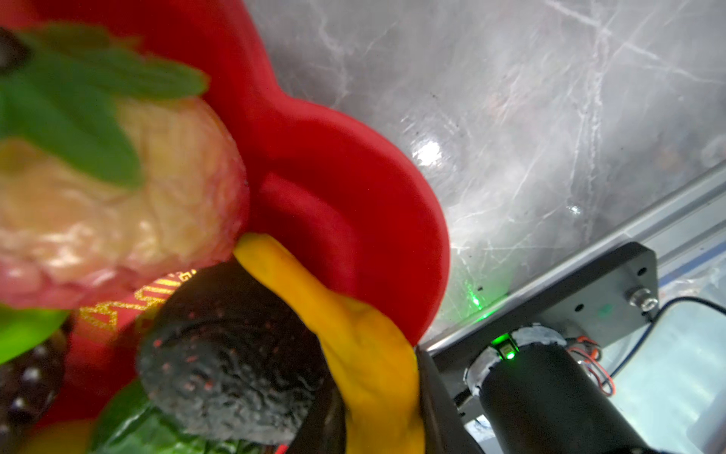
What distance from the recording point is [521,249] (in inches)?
5.57

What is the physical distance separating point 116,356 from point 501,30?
22.0 centimetres

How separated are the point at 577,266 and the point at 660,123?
7.8 cm

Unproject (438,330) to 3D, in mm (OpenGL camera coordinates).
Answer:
(38, -65, -160)

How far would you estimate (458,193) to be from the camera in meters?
0.120

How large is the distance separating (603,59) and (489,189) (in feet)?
0.213

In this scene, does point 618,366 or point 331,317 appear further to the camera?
point 618,366

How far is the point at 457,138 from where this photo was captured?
0.109 metres

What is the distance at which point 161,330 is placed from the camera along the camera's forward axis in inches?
3.02

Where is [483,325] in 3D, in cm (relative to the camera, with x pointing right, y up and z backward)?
(6.7, -6.2, -16.0)

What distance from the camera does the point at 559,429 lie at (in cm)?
11.9

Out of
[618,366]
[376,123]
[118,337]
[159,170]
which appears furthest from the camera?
[618,366]

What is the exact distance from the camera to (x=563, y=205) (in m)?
0.133

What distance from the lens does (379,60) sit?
0.302ft

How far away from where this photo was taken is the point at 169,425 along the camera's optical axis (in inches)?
3.39

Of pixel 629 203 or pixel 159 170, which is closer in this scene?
pixel 159 170

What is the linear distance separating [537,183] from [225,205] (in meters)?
0.133

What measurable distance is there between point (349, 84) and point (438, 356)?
15.6 centimetres

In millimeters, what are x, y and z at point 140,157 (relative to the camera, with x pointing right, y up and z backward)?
(-47, 12, -50)

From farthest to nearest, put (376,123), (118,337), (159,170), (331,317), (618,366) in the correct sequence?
(618,366) > (118,337) > (376,123) > (331,317) > (159,170)

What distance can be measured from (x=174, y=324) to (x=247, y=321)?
0.021 meters

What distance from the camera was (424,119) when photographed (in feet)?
0.340
